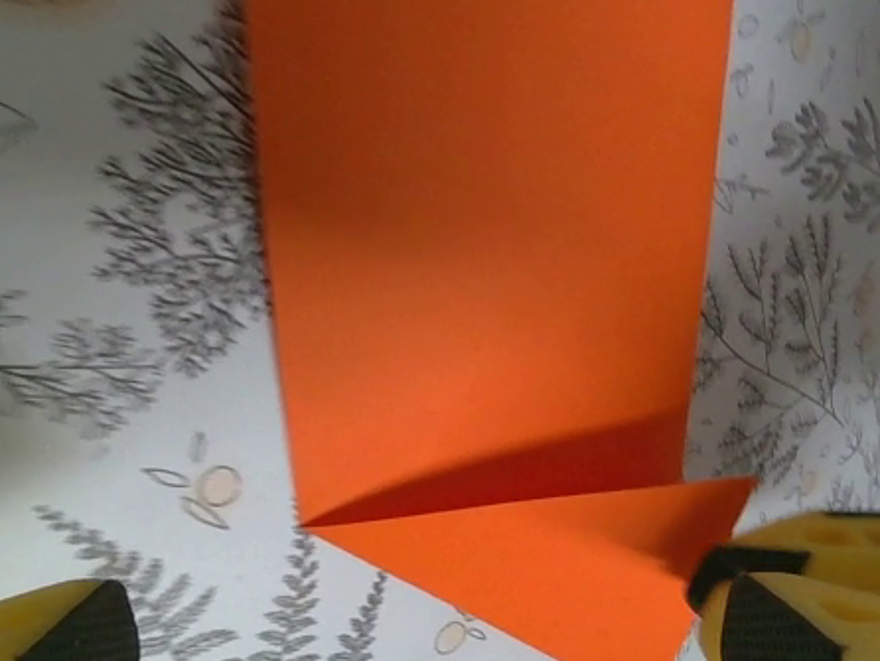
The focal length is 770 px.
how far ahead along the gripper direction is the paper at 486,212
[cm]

Roughly 6.9 centimeters ahead of the tips.

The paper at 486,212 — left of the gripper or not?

no

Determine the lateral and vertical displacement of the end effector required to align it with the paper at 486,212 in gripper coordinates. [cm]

Shift 1.1 centimeters to the right and 2.9 centimeters up.

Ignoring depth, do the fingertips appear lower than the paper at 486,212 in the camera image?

Yes.

